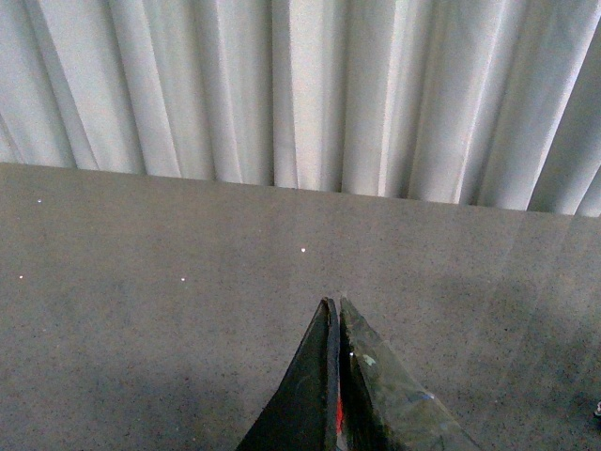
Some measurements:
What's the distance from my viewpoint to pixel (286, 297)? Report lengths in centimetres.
It's roughly 46.7 centimetres from the lens.
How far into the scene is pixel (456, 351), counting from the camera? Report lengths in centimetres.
Pixel (456, 351) sits about 39.4 centimetres away.
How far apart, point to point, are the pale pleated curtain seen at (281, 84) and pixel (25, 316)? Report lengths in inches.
Roughly 18.9 inches.
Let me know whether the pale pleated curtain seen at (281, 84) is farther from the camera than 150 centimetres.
No.
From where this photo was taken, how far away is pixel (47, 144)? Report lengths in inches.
About 30.6 inches.
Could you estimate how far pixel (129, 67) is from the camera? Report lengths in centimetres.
That's 63.6 centimetres.
